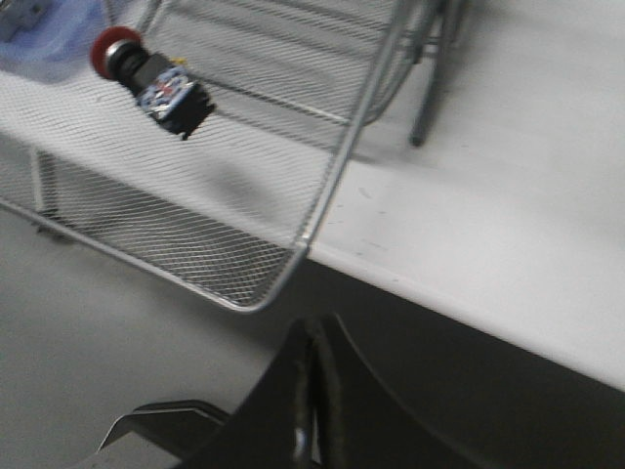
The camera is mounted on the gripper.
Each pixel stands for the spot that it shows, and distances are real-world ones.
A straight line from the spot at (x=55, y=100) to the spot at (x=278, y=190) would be 241 mm long.
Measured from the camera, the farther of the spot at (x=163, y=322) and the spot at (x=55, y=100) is the spot at (x=163, y=322).
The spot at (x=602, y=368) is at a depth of 305 mm.
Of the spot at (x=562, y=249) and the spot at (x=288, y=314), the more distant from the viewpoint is the spot at (x=288, y=314).
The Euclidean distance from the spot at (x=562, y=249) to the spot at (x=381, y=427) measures 316 mm.
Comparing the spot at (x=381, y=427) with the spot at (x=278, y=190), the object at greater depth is the spot at (x=278, y=190).
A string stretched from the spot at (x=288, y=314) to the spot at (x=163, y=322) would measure 324 mm.
